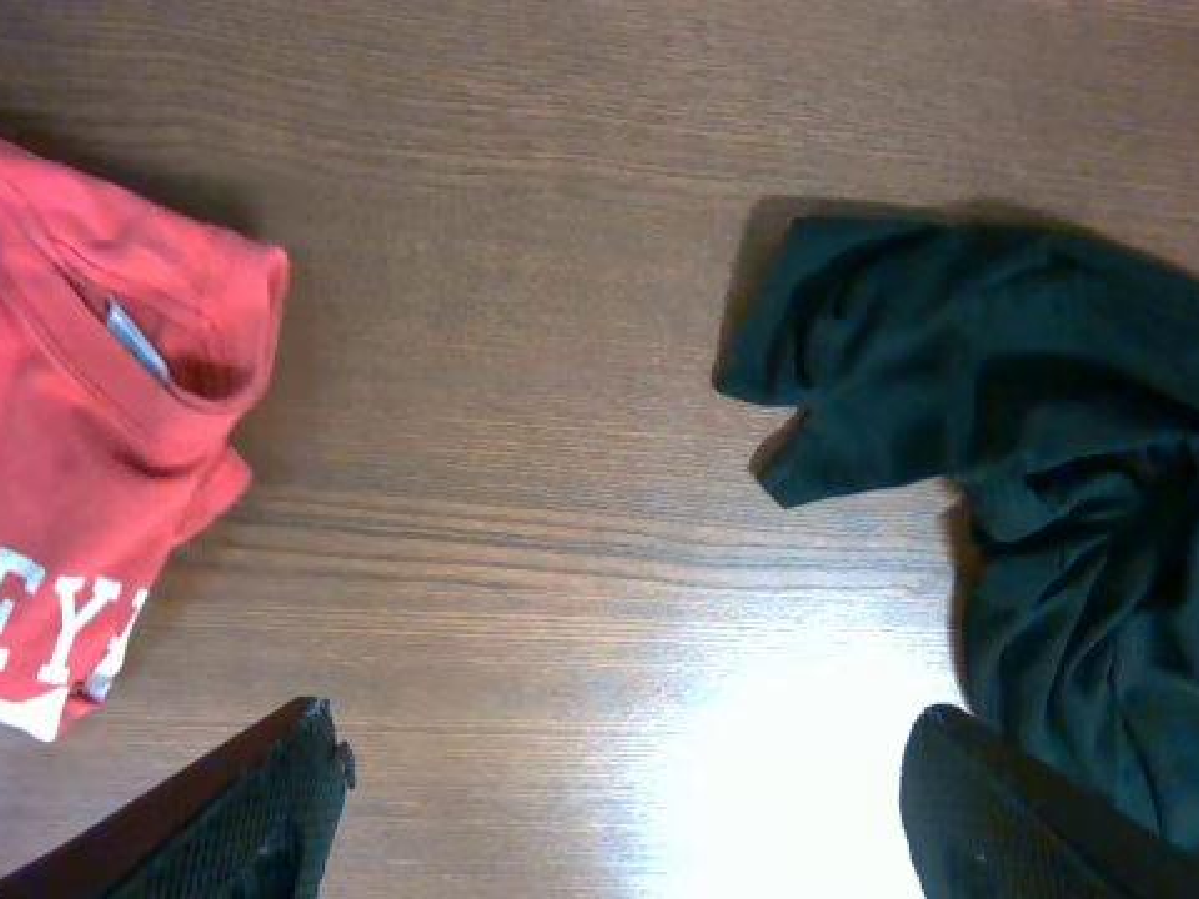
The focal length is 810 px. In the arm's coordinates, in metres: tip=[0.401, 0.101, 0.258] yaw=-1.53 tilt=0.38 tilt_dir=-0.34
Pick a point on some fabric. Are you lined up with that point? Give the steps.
Fabric: at (36, 463)
Going straight down, the gripper lands at: (533, 483)
Gap right in the image ≈ -0.176 m
Gap up in the image ≈ 0.014 m
Image right, in the arm's axes = (cos(yaw), sin(yaw)) = (cos(-1.53), sin(-1.53)) = (0.041, -0.999)
Image up, in the arm's axes = (-sin(yaw), cos(yaw)) = (0.999, 0.041)
Move = gap right × image right + gap up × image up = -0.176 × (0.041, -0.999) + 0.014 × (0.999, 0.041) = (0.007, 0.176) m
New position = tip + move = (0.401, 0.101) + (0.007, 0.176) = (0.408, 0.277) m
Distance to move = √(0.007² + 0.176²) = 0.176 m
Lined up (within 0.02 m)? 0.176 ≥ 0.02, so no
